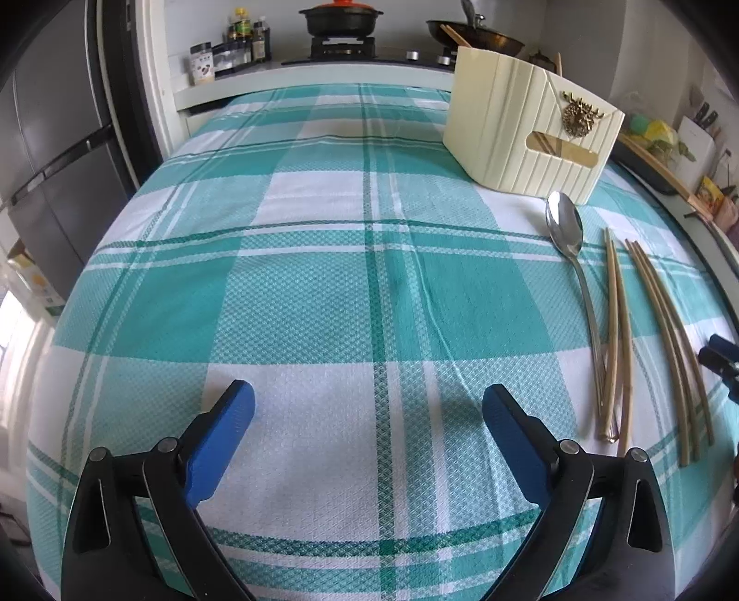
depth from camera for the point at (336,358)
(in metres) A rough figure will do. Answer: about 0.12 metres
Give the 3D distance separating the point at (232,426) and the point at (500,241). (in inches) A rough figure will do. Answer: about 8 inches
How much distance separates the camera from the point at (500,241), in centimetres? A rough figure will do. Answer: about 18 centimetres
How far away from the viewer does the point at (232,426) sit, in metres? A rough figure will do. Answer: about 0.09 metres
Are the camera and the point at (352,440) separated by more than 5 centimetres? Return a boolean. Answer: true
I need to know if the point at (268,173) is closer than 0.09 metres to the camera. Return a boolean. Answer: false
